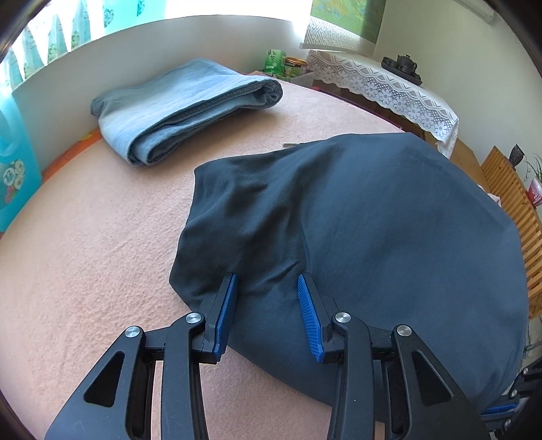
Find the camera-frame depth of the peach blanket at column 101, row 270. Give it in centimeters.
approx. 12.5 cm
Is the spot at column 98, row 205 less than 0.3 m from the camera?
yes
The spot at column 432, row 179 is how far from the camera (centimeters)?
approx. 13.8 cm
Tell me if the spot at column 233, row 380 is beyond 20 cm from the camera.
no
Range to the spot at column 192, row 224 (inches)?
approx. 4.7 in
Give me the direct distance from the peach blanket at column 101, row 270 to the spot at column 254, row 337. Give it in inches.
approx. 5.1 in
